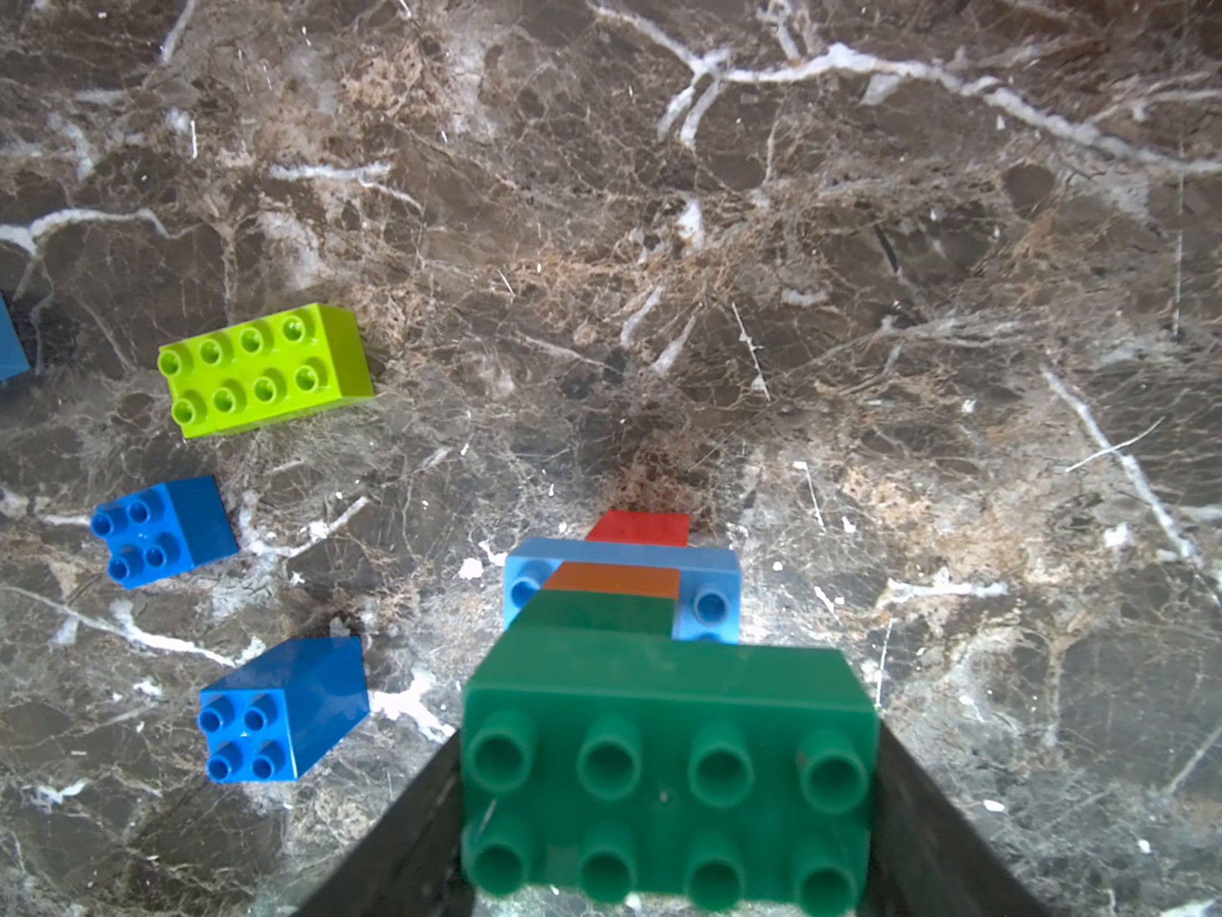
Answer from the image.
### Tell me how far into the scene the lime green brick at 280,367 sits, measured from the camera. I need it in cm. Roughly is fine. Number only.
18

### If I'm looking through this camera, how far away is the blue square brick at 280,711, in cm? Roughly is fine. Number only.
18

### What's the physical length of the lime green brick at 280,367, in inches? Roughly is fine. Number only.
3

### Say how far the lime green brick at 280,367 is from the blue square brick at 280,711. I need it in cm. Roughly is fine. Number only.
11

